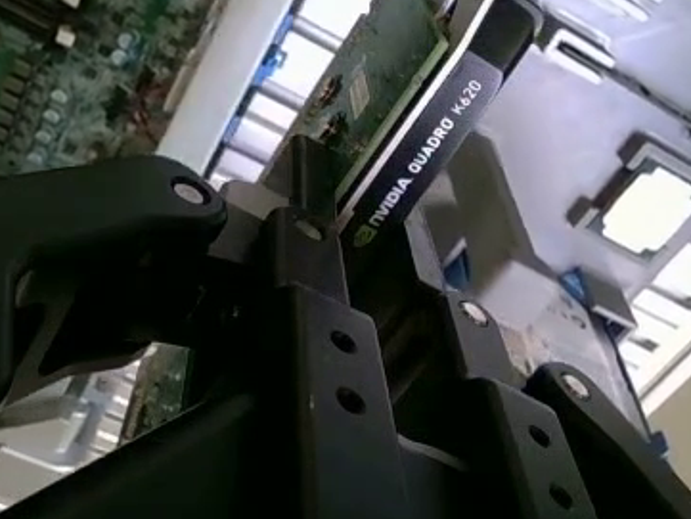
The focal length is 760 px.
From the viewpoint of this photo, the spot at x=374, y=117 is 5.2 inches away.
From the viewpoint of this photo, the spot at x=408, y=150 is 5.0 inches away.
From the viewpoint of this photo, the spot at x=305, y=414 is 3.0 inches away.
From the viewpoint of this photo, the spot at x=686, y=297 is 19.4 inches away.
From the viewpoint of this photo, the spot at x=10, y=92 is 15.0 inches away.
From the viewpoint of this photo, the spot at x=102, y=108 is 15.5 inches away.
